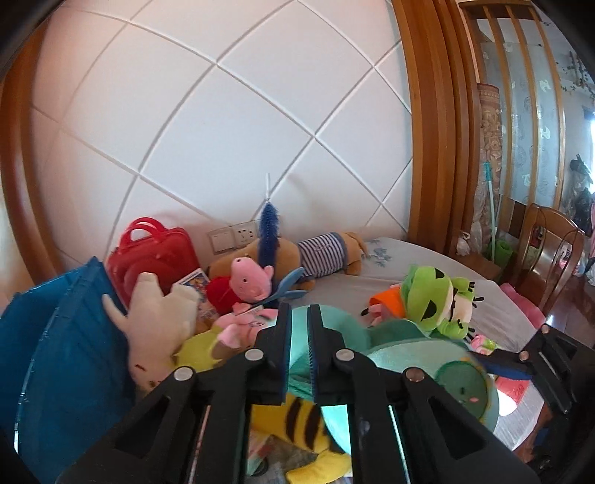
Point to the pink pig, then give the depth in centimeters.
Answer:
(249,279), 50.1 centimeters

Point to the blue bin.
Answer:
(67,335)

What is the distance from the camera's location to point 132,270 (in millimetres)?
534

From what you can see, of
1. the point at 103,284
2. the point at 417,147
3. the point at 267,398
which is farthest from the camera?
the point at 417,147

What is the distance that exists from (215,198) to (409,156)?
853mm

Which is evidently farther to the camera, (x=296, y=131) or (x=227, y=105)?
(x=296, y=131)

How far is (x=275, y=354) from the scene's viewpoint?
0.276 ft

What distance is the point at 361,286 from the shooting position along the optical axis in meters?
0.682

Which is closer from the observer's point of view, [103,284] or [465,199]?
[103,284]

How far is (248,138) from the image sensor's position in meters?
0.654

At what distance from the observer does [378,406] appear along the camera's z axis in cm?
5.6

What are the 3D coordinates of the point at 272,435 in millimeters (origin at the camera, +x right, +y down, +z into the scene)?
(-43, 312, 295)

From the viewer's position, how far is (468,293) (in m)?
0.432

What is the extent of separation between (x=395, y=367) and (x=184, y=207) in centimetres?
73.4

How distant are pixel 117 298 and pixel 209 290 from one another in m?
0.252

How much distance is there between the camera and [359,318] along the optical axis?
0.570 meters

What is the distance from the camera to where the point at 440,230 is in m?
0.960

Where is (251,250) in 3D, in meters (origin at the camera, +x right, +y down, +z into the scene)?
(-0.133, -0.006, 0.662)

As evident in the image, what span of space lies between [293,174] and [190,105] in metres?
0.425
